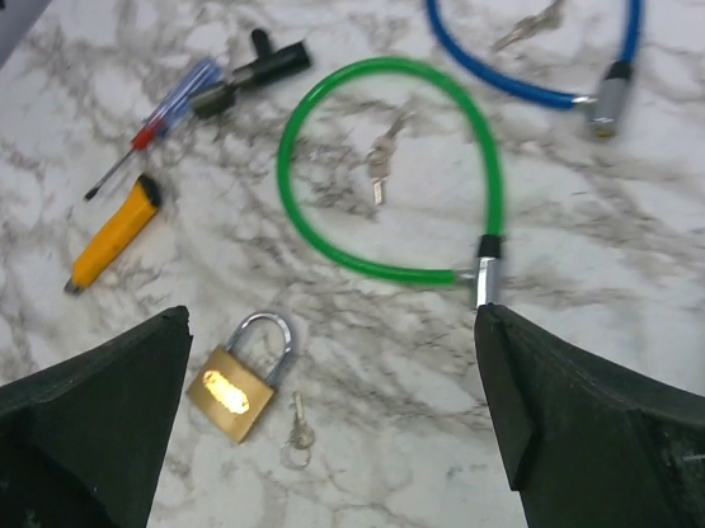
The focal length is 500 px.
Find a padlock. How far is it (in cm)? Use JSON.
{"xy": [233, 397], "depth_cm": 40.0}
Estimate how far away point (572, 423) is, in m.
0.089
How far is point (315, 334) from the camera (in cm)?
41.1
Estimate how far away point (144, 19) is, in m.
0.574
